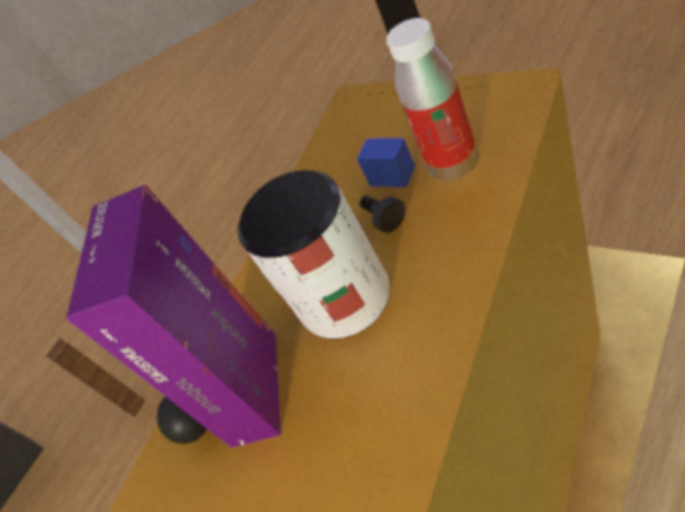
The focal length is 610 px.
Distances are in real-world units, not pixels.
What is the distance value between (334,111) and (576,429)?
474mm

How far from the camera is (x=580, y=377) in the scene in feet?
2.458

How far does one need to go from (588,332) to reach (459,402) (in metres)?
0.438

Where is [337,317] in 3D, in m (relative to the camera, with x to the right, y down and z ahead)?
(-0.004, 0.042, 0.424)

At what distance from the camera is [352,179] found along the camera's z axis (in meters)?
0.549

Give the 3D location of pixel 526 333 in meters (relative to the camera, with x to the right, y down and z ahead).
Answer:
(0.147, 0.063, 0.516)

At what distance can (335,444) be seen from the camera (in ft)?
1.319

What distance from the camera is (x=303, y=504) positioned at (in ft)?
1.263

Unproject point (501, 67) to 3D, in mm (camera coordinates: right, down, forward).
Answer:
(648, -781, 2579)

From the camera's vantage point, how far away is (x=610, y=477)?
29.44 inches

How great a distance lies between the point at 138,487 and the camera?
434 millimetres

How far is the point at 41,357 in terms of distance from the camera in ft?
8.395

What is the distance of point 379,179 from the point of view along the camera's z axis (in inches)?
20.59

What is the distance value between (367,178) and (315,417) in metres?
0.212

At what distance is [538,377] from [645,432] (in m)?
0.288

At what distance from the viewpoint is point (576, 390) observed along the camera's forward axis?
73.8 cm
